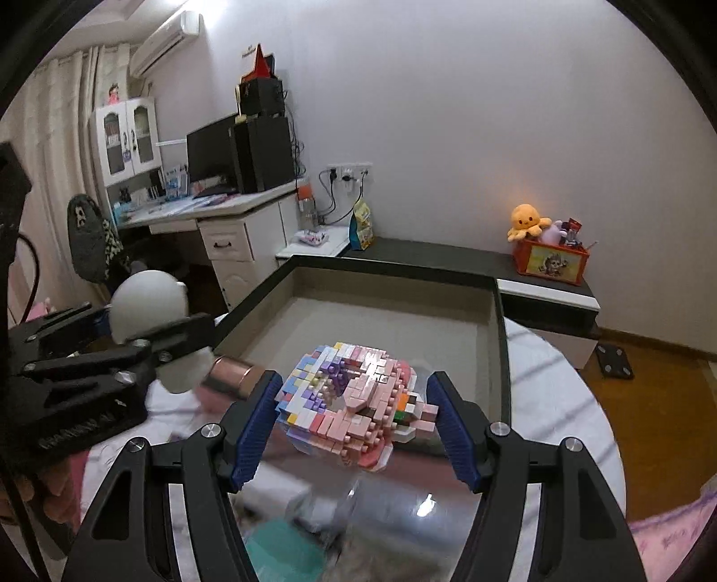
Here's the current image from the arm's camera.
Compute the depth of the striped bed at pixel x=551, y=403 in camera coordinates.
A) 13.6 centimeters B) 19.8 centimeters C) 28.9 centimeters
B) 19.8 centimeters
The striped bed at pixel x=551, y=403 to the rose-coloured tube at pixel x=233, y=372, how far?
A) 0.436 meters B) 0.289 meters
B) 0.289 meters
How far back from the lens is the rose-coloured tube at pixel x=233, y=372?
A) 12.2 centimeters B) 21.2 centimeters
B) 21.2 centimeters
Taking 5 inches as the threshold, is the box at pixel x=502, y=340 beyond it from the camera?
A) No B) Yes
B) Yes
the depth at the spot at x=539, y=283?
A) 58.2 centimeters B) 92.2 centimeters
B) 92.2 centimeters
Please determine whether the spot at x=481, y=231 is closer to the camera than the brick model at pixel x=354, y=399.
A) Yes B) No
B) No
